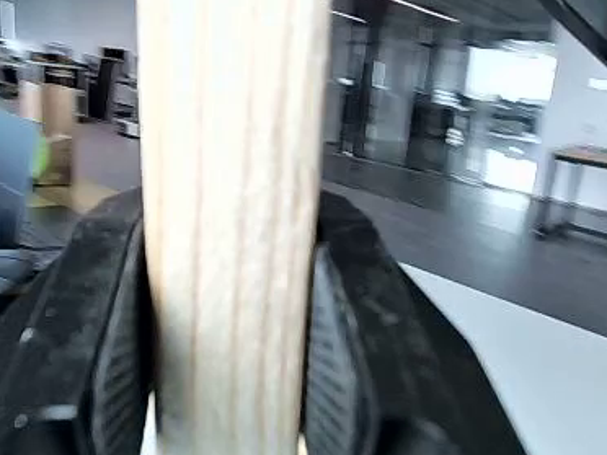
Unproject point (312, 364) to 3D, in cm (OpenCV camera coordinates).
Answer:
(0.1, 1.9, 7.2)

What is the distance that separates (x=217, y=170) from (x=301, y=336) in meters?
0.027

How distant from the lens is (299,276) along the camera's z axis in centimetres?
6.9

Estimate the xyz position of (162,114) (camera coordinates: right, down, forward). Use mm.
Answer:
(-18, -15, 62)

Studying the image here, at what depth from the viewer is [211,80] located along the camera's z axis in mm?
61

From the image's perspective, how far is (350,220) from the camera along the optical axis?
7.7 centimetres

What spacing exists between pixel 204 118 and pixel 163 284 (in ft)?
0.080

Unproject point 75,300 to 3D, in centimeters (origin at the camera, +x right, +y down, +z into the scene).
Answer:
(-2.8, 0.9, 5.9)

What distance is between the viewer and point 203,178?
0.064 meters

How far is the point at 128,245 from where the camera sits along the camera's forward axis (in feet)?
0.224

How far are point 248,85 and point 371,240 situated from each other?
2.9 cm

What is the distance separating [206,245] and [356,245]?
2.1cm

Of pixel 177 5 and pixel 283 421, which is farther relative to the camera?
pixel 283 421

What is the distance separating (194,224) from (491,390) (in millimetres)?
40

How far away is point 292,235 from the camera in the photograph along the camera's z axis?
0.221 feet

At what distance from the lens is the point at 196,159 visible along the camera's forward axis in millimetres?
63

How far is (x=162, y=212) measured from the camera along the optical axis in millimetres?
65

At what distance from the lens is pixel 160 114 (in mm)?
62
